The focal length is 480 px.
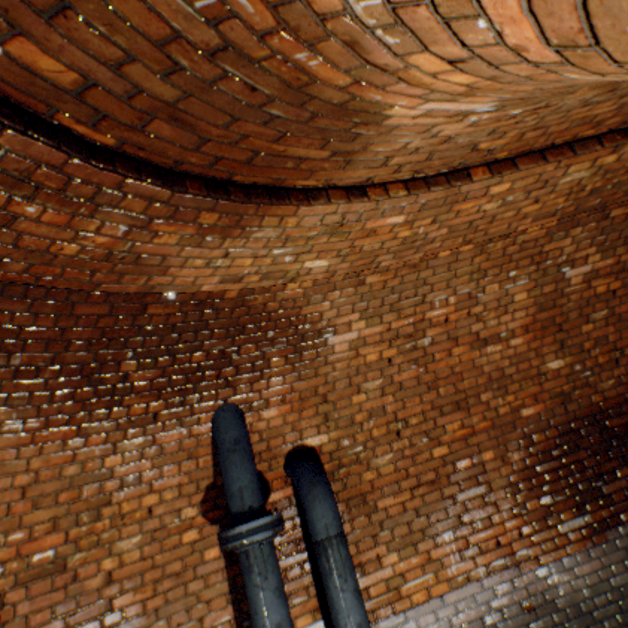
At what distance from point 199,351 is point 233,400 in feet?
1.89

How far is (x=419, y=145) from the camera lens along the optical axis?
6.79 feet

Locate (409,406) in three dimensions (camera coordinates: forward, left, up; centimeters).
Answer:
(425, -88, -84)

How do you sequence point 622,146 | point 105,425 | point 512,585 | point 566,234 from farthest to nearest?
1. point 512,585
2. point 566,234
3. point 105,425
4. point 622,146

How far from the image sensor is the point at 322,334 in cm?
371

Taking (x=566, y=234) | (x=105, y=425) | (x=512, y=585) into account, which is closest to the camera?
(x=105, y=425)

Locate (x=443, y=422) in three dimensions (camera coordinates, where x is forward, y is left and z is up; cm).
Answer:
(433, -122, -101)

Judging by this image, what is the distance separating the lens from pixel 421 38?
3.37ft

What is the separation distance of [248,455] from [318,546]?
2.80 ft

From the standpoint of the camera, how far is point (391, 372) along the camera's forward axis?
162 inches

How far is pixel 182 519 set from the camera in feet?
12.5

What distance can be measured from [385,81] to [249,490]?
9.87 ft

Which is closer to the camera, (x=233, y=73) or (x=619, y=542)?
(x=233, y=73)

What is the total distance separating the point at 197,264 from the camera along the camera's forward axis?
251cm

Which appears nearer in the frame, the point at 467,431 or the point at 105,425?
the point at 105,425

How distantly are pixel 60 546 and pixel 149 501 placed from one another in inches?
22.8

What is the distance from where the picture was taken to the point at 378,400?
4.19 metres

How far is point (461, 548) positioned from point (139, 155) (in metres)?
4.11

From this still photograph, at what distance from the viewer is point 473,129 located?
6.48 ft

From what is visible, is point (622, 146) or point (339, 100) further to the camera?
point (622, 146)

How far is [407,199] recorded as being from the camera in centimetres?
243

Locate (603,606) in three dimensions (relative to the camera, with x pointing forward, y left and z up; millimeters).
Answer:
(4011, -2594, -2615)

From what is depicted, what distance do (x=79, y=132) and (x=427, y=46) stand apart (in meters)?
1.22
